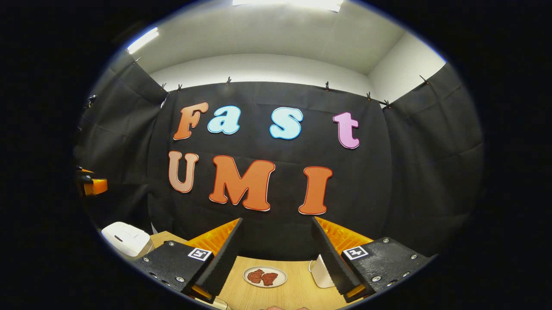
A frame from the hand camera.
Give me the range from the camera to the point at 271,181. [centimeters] 72.6
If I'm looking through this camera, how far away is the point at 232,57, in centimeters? 138.4
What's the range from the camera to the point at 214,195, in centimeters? 73.0
